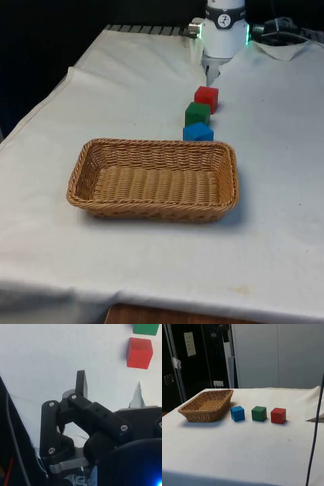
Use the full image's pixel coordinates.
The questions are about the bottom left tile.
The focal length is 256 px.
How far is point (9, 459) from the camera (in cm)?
124.2
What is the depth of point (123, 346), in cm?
61.2
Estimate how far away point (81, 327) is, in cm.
58.0
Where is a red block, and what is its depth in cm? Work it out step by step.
Pixel: (139, 352)
Opposite edges: (137, 368), (141, 338)
Size in pixels = sqrt((141 - 137)**2 + (368 - 338)**2) = 30 px
Actual size ~ 6.6 cm
Depth = focal length * actual size / size in pixels = 256 * 6.6 / 30 = 56.3 cm
